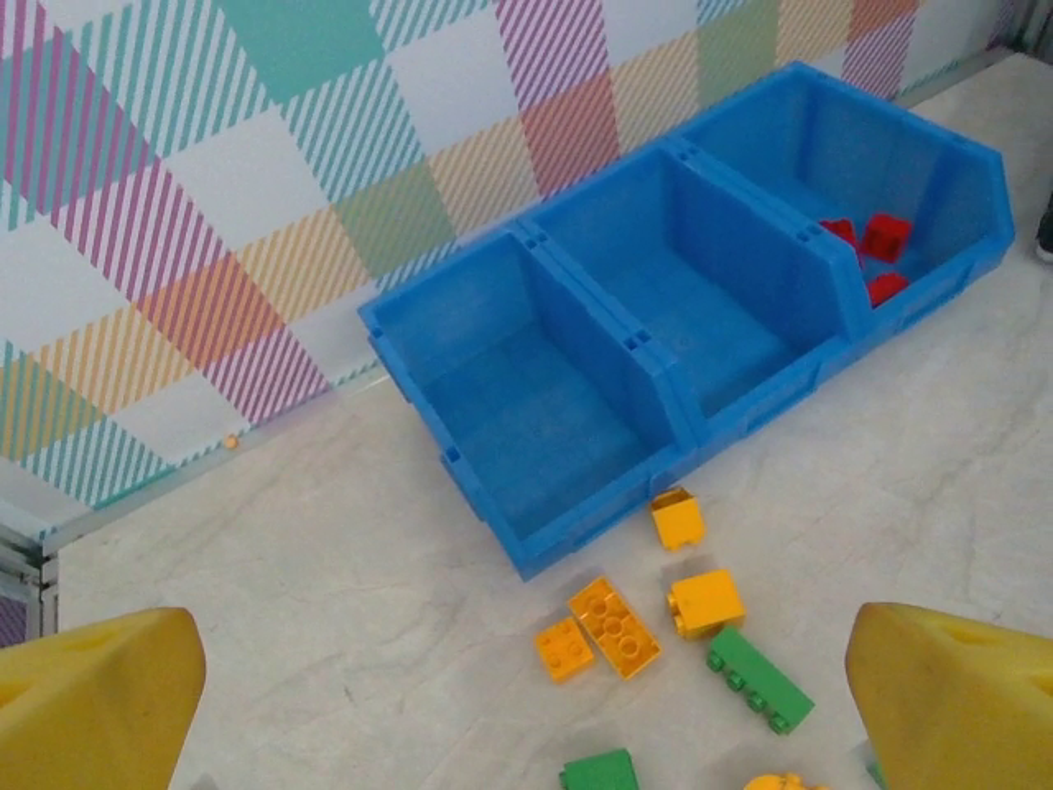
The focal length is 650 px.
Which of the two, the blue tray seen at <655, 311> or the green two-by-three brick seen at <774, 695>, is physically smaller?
green two-by-three brick

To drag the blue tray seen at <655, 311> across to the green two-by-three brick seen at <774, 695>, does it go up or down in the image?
down

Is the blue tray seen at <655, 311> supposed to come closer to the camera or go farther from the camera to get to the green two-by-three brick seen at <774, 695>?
closer

